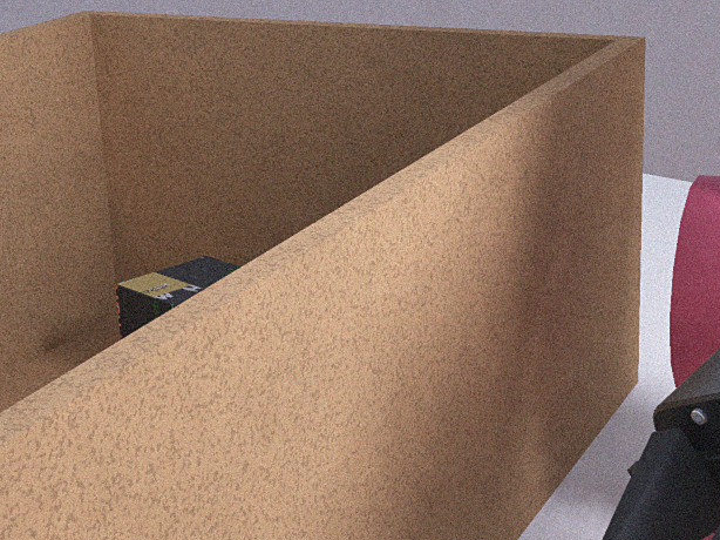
Say the depth of the spot at pixel (x=563, y=369). Measure in inches. 32.3 inches
Say the depth of the spot at pixel (x=140, y=163). Measure in inches. 42.0 inches
Say the depth of the spot at pixel (x=28, y=518). Measure in inches. 16.0 inches
